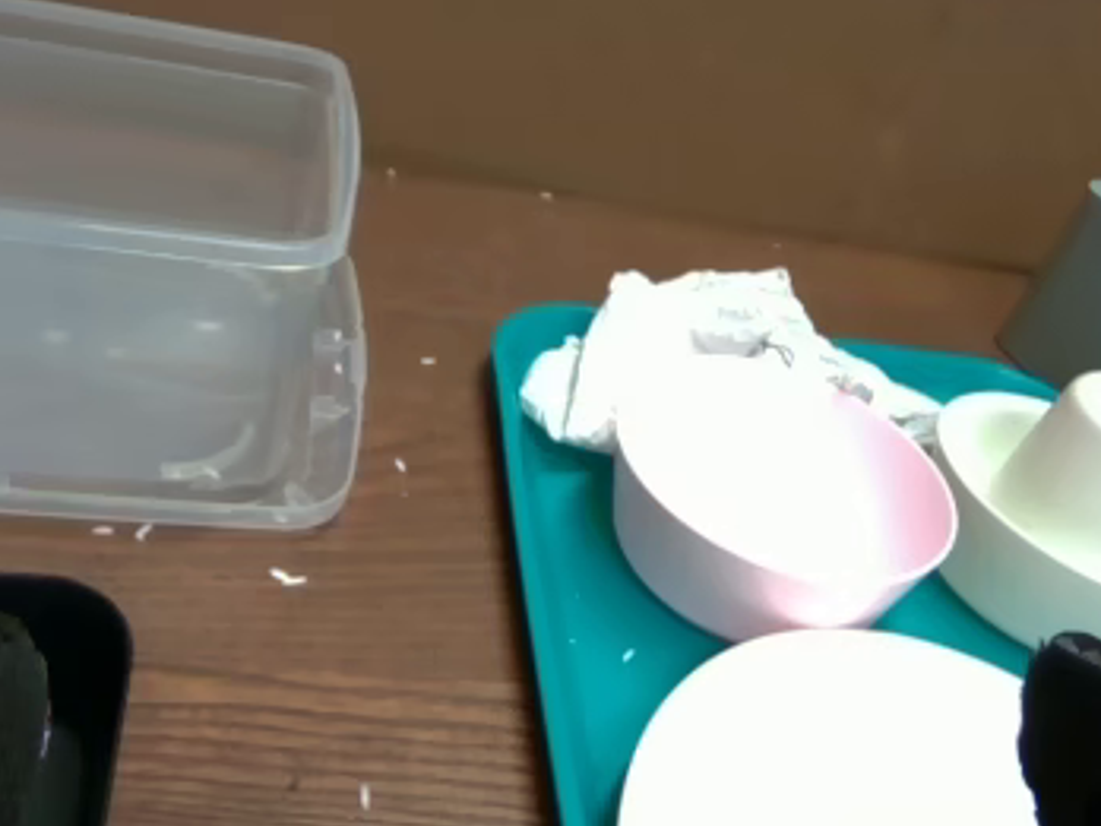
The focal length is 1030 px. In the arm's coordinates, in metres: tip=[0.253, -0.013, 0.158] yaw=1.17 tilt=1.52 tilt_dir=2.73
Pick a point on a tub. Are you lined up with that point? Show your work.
Tub: at (204, 387)
Spot straight below the gripper: below the image
Error right in the image ≈ -0.083 m
Error up in the image ≈ 0.224 m
Image right, in the arm's axes = (cos(yaw), sin(yaw)) = (cos(1.17), sin(1.17)) = (0.390, 0.921)
Image up, in the arm's axes = (-sin(yaw), cos(yaw)) = (-0.921, 0.390)
Move = error right · image right + error up · image up = -0.083 · (0.390, 0.921) + 0.224 · (-0.921, 0.390) = (-0.239, 0.011) m
New position = tip + move = (0.253, -0.013) + (-0.239, 0.011) = (0.014, -0.002) m
Distance to move = √((-0.239)² + 0.011²) = 0.239 m
Lined up (within 0.02 m)? 0.239 ≥ 0.02, so no
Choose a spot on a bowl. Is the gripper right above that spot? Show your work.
Bowl: at (770, 507)
Spot straight below the gripper: below the image
Error right in the image ≈ 0.123 m
Error up in the image ≈ 0.226 m
Image right, in the arm's axes = (cos(yaw), sin(yaw)) = (cos(1.17), sin(1.17)) = (0.390, 0.921)
Image up, in the arm's axes = (-sin(yaw), cos(yaw)) = (-0.921, 0.390)
Move = error right · image right + error up · image up = 0.123 · (0.390, 0.921) + 0.226 · (-0.921, 0.390) = (-0.160, 0.201) m
New position = tip + move = (0.253, -0.013) + (-0.160, 0.201) = (0.093, 0.188) m
Distance to move = √((-0.160)² + 0.201²) = 0.257 m
Lined up (within 0.02 m)? 0.257 ≥ 0.02, so no
